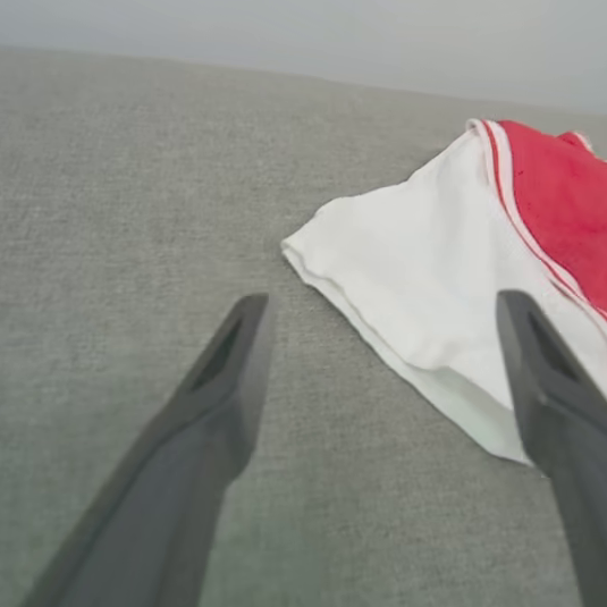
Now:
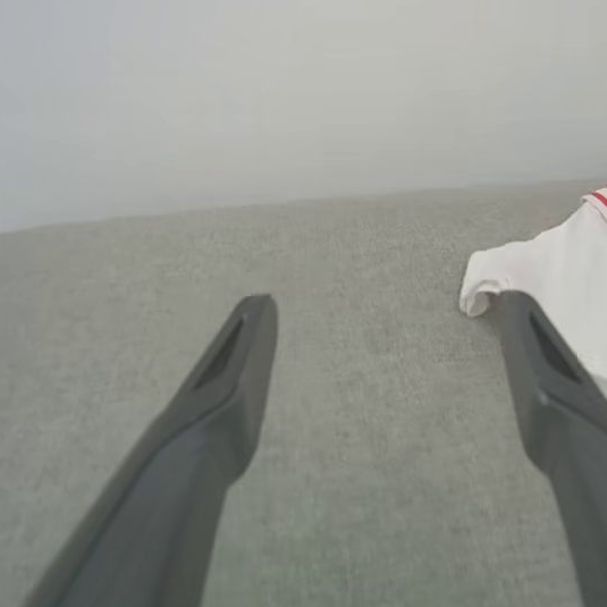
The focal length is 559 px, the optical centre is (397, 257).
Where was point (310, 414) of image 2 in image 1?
[70, 299]
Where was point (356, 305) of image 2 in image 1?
[149, 189]
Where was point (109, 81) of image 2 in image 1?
out of view
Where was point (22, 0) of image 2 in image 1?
out of view
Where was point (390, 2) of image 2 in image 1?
out of view
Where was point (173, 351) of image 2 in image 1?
out of view
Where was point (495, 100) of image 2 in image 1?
out of view
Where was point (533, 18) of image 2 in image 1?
out of view
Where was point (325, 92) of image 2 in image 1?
out of view
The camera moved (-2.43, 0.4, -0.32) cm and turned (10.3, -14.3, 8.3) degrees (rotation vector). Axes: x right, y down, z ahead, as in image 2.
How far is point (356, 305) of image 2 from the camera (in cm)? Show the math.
Same point in image 1: (149, 189)
Lens distortion: small
Corrected for the turn = (149, 189) rotated by (-10.3, 14.3, -8.3) degrees = (303, 315)
Parallax in x = 303 - 356 = -53 px
Pixels from centre = 303 - 397 = -94 px
Depth = (focal length * move right - pixels from centre * move ahead) / parallax = (559 * (-2.43) - (-94) * (-0.32)) / (-53) = (-1358.37 - 30.08) / (-53) = -1388.45 / (-53) = 26.2 cm
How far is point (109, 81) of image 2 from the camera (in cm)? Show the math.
Same point in image 1: out of view, so can't triangulate
Depth by eye ≈ 46.7 cm
